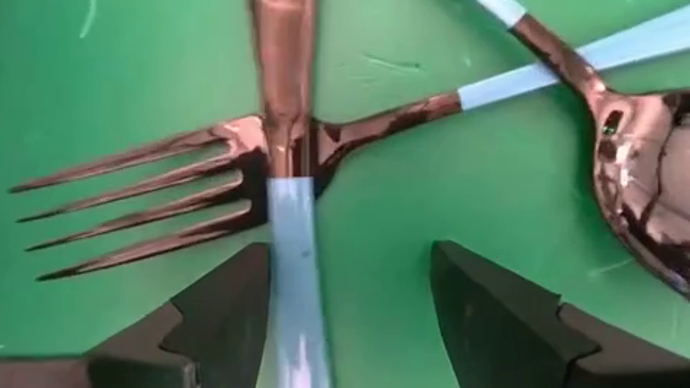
> Looking at this photo, what's the depth of the spoon seen at <679, 197>?
A) 13 cm B) 9 cm
B) 9 cm
> Say the depth of the dark fork seen at <252, 142>.
A) 23 cm B) 49 cm C) 10 cm D) 5 cm
C) 10 cm
> Depth reading at the blue handle seen at <298, 313>?
A) 11 cm B) 19 cm
A) 11 cm
